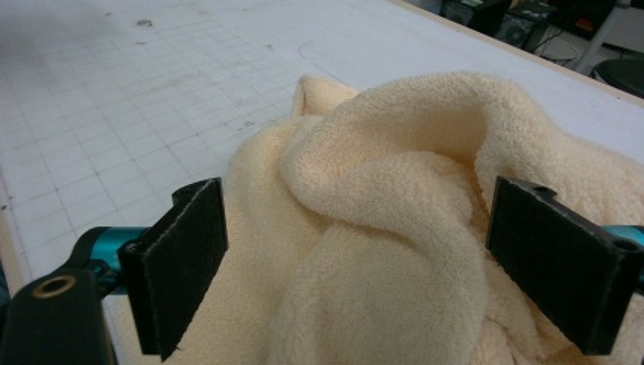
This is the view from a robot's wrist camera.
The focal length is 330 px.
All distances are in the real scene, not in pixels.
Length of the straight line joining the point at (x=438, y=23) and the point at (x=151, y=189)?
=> I'd say 0.432 m.
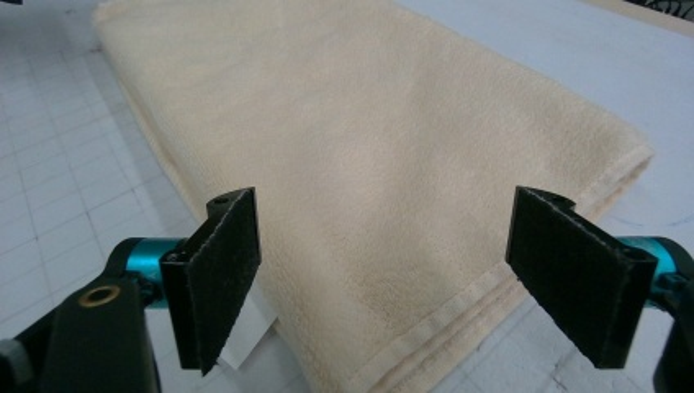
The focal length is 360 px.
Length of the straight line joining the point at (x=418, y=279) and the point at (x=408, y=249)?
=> I'd say 0.013 m.
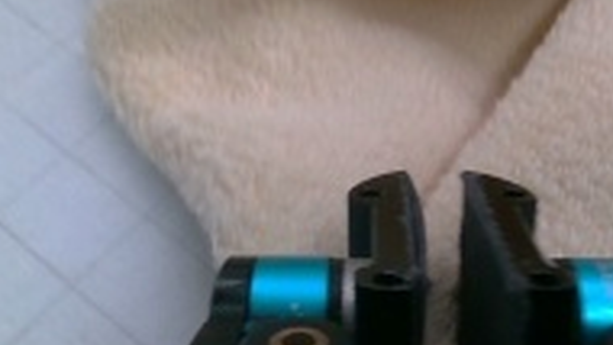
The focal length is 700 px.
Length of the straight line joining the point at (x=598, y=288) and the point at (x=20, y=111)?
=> I'd say 0.131 m.
